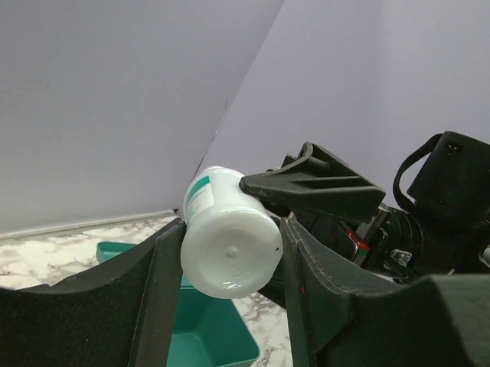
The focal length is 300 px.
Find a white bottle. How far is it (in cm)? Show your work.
Pixel: (232, 245)
Edges: (187, 230), (280, 235)
Apparent size = √((280 − 187)² + (235 − 230)²) = 93 px
Physical size ≈ 3.9 cm
Depth = focal length × physical size / apparent size = 300 × 3.9 / 93 = 12.6 cm
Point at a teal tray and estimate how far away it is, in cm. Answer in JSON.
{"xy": [211, 336], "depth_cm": 59.4}
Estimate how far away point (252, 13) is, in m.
0.784
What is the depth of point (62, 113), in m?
0.559
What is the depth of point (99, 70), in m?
0.566
